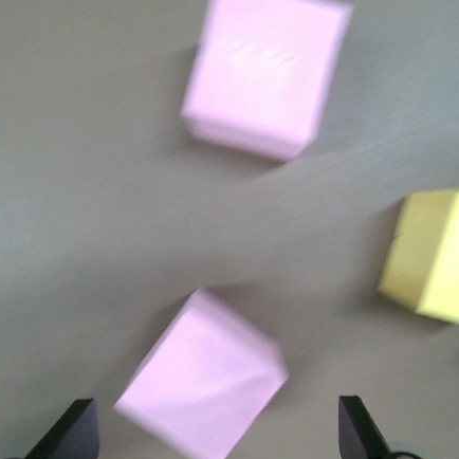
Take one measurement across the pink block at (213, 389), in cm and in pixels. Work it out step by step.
Actual size ≈ 6.1 cm
Opposite edges: (154, 346), (254, 418)
Size in pixels = √((254 − 154)² + (418 − 346)²) = 123 px
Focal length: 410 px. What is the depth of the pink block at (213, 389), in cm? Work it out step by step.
Distance from the camera = focal length × actual size / size in pixels = 410 × 6.1 / 123 = 20.3 cm
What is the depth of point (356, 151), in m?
0.249
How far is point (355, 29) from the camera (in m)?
0.242
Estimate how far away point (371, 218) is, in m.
0.253
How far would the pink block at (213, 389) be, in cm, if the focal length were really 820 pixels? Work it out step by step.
Distance from the camera = focal length × actual size / size in pixels = 820 × 6.1 / 123 = 40.7 cm
